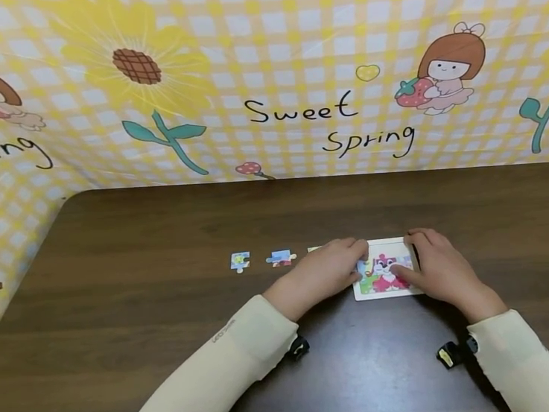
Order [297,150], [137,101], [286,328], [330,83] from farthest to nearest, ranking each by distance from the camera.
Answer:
[297,150] > [137,101] > [330,83] > [286,328]

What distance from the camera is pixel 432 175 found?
68.5 cm

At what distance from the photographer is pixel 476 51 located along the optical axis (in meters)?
0.439

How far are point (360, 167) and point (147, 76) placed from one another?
0.386 m

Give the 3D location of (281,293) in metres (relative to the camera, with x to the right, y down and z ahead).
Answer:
(0.010, 0.118, 0.449)

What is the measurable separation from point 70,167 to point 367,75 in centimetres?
57.0

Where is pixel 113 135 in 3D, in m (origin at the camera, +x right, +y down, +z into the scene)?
(-0.248, -0.124, 0.616)

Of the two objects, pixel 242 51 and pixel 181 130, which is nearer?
pixel 242 51

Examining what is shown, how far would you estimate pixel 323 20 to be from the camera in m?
0.401

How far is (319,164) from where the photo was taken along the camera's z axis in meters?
0.671

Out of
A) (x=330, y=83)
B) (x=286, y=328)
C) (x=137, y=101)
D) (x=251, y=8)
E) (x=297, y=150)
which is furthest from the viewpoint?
(x=297, y=150)

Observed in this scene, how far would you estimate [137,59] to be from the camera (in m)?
0.474

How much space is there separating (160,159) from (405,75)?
0.439 m

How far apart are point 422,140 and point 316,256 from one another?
0.991 feet

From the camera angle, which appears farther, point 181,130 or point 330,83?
point 181,130

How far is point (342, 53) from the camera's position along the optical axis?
0.438 m

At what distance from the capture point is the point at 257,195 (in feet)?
2.339

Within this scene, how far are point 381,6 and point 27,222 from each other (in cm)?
70.8

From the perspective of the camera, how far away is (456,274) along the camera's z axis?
1.512ft

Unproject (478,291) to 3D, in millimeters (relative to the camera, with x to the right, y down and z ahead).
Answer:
(264, 125, 440)

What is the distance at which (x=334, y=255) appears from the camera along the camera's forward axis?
0.488 metres

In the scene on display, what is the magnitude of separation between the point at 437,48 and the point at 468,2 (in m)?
0.065

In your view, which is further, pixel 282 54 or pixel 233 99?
pixel 233 99
